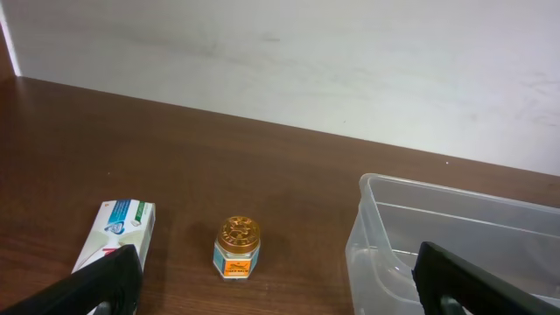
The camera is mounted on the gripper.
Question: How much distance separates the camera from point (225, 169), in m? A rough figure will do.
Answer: About 0.44 m

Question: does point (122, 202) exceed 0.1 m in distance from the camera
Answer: Yes

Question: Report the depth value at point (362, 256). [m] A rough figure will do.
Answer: About 0.27 m

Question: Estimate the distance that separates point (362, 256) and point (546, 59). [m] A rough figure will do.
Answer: About 0.58 m

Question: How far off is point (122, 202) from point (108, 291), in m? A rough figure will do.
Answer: About 0.25 m

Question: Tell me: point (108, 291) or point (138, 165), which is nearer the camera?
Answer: Point (108, 291)

